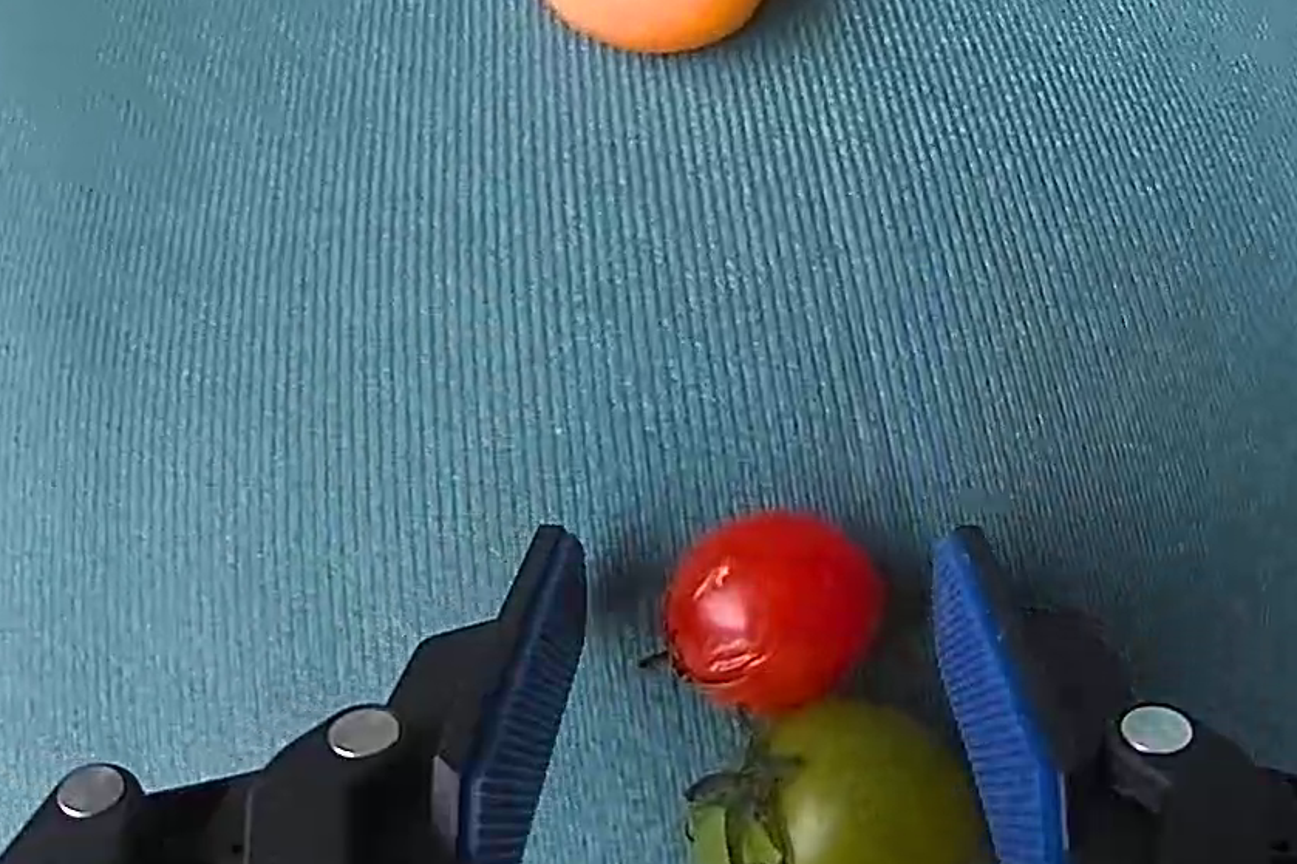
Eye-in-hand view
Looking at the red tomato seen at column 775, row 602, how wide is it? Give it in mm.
25 mm
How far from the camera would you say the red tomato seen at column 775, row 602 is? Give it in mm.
112 mm
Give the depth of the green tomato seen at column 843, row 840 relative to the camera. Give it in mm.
93 mm
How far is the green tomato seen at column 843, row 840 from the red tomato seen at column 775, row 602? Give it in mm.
30 mm
